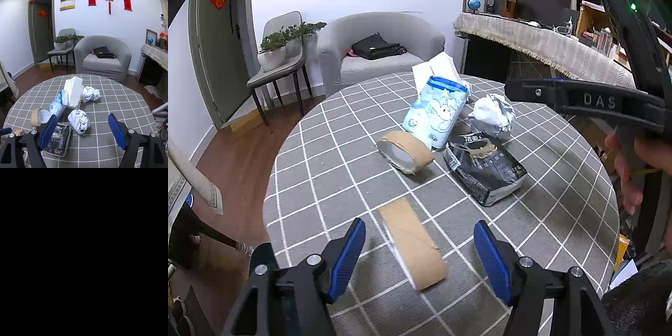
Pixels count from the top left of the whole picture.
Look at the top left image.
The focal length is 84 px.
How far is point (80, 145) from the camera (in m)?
0.156
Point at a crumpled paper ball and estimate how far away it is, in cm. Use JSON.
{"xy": [79, 120], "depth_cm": 15.6}
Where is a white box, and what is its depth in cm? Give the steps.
Pixel: (74, 93)
Opposite edges: (69, 107), (75, 76)
Apparent size = sqrt((75 - 69)^2 + (107 - 76)^2) = 32 px
Physical size ≈ 7.7 cm
Depth = focal length * physical size / apparent size = 84 * 7.7 / 32 = 20.2 cm
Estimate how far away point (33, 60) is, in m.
2.000
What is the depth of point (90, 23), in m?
1.123
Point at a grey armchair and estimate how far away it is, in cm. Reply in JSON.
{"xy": [102, 64], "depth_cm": 95.8}
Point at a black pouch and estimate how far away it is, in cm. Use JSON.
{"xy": [58, 140], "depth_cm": 14.2}
